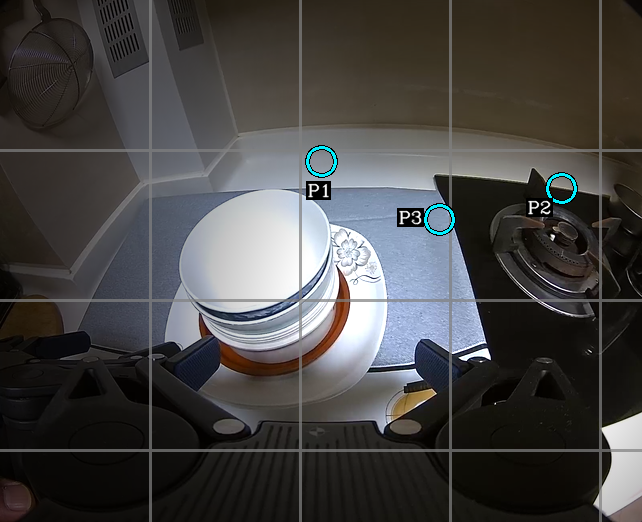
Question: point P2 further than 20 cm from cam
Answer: yep

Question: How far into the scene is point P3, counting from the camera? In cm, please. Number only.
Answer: 36.2

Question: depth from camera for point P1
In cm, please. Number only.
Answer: 53.2

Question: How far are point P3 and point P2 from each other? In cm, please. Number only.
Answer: 31.5

